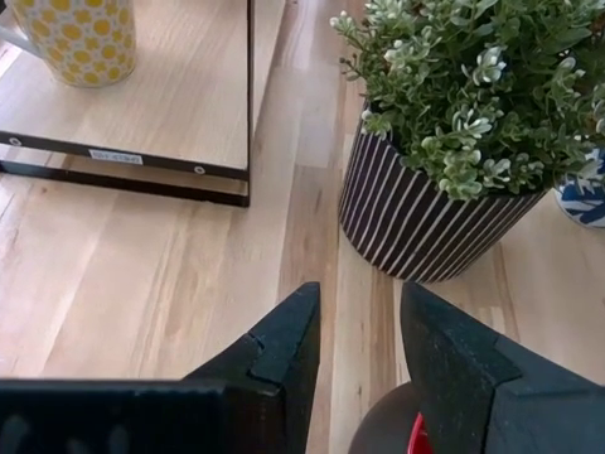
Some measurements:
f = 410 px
- What's the camera's distance to the yellow-dotted mug located at 73,37, in meters?
- 0.295 m
- Next, the distance between the yellow-dotted mug located at 73,37 and the surface at 106,365. Report lengths in meters.
- 0.225 m
- Check: the surface at 106,365 nearer than 0.39 m to camera?
- yes
- Report the depth value at the potted plant located at 477,126. Report lengths in meters.
- 0.179 m
- Is the surface at 574,242 located more distant from the camera compared to the surface at 498,80?
- yes
